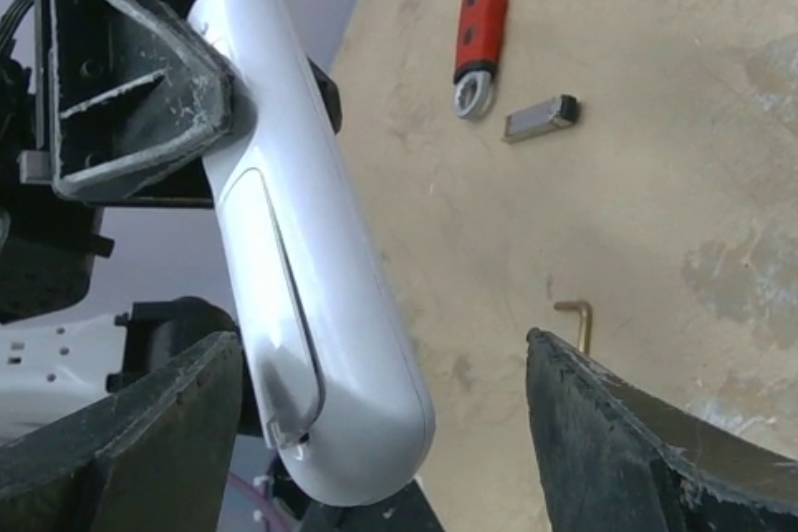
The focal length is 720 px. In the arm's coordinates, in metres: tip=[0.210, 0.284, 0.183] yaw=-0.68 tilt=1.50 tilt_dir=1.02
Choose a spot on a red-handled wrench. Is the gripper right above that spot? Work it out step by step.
Red-handled wrench: pixel (475, 20)
Going straight down, the gripper lands at: (379, 349)
Offset right in the image ≈ -0.113 m, ignoring height (the point only appears right of the landing spot because of the viewpoint)
Offset up in the image ≈ 0.303 m
Image right, in the arm's axes = (cos(yaw), sin(yaw)) = (cos(-0.68), sin(-0.68)) = (0.778, -0.629)
Image up, in the arm's axes = (-sin(yaw), cos(yaw)) = (0.629, 0.778)
Move = offset right · image right + offset up · image up = -0.113 · (0.778, -0.629) + 0.303 · (0.629, 0.778) = (0.103, 0.307) m
Goal = tip + move = (0.210, 0.284) + (0.103, 0.307) = (0.313, 0.591) m
Length of the move = √(0.103² + 0.307²) = 0.324 m
Lined up (within 0.02 m)? 0.324 ≥ 0.02, so no
